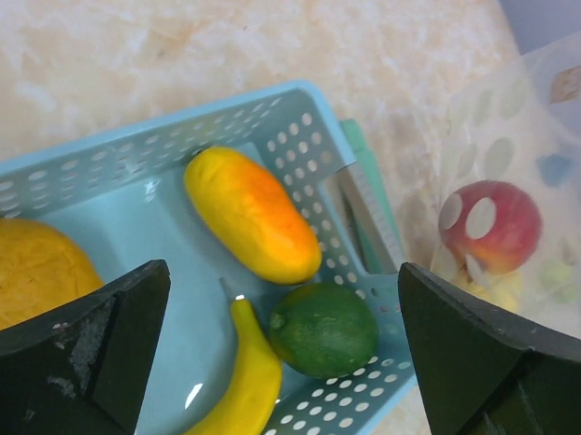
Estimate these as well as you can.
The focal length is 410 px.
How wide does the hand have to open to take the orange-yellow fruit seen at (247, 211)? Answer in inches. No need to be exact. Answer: Best guess: 2 inches.
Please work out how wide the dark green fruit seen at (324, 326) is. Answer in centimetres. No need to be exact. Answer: Around 7 centimetres, I'd say.
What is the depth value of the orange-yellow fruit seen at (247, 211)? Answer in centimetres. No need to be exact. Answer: Its depth is about 26 centimetres.
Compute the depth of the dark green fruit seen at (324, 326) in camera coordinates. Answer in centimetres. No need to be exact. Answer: Depth: 25 centimetres.
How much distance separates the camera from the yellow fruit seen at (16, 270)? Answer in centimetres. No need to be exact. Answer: Around 19 centimetres.
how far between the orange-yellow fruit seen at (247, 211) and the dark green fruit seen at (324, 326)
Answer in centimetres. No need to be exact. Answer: About 9 centimetres.
